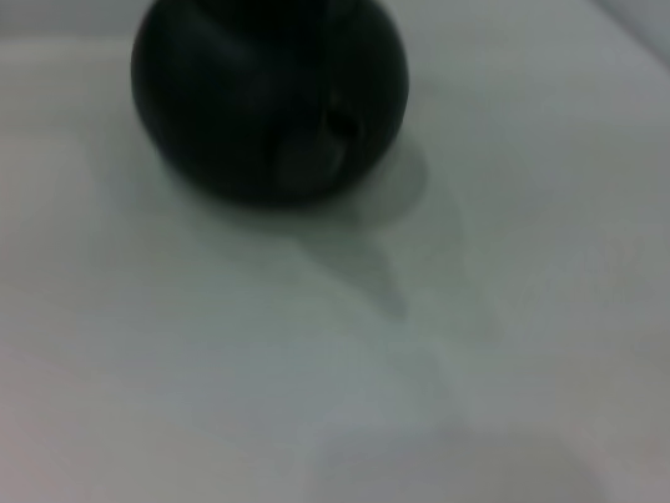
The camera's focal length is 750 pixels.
Between pixel (419, 232) and pixel (231, 64), the nearer to the camera turns out to be pixel (231, 64).
Between pixel (185, 242) and pixel (44, 87), the nearer to the camera turns out to be pixel (185, 242).
Between pixel (401, 68) and pixel (510, 155), the nearer to the camera turns out to be pixel (401, 68).
Seen from the camera, pixel (117, 428) lies at a depth of 27.3cm.
